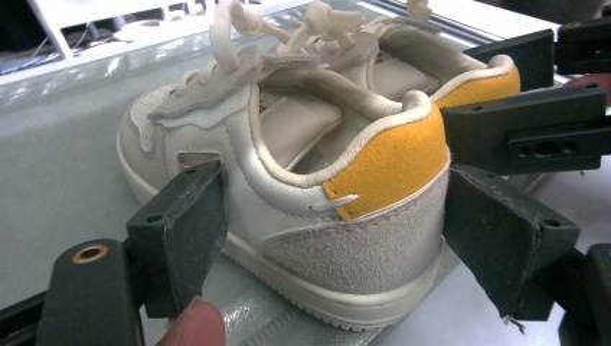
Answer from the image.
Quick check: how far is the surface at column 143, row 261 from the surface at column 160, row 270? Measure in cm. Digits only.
0.4

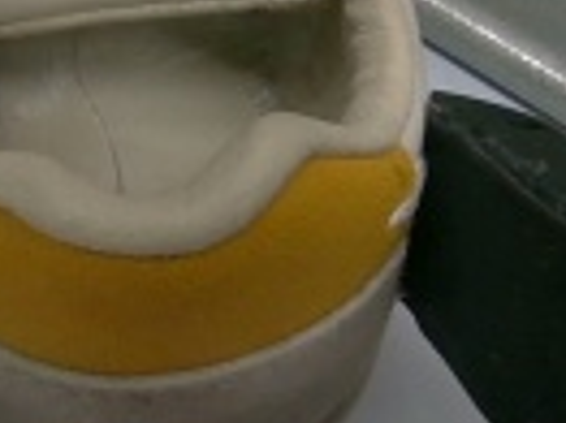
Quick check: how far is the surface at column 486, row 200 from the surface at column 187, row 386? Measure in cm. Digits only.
3.1

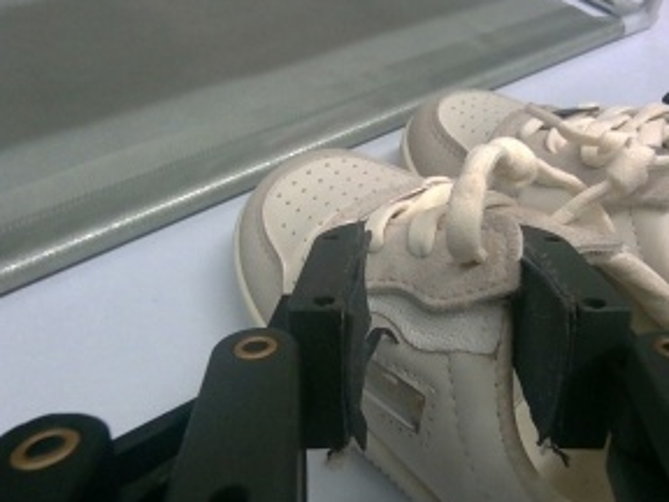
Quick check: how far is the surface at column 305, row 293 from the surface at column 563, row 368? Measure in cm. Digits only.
4.0

